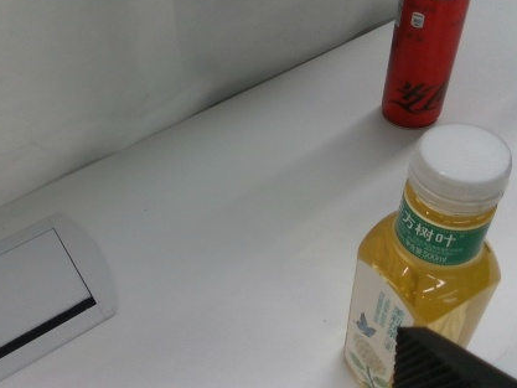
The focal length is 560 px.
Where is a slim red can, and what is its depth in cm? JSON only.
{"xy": [428, 47], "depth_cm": 47.1}
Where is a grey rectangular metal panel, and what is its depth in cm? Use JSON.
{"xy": [3, 296], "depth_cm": 45.7}
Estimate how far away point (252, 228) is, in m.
0.461
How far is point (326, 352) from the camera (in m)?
0.388
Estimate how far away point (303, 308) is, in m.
0.411
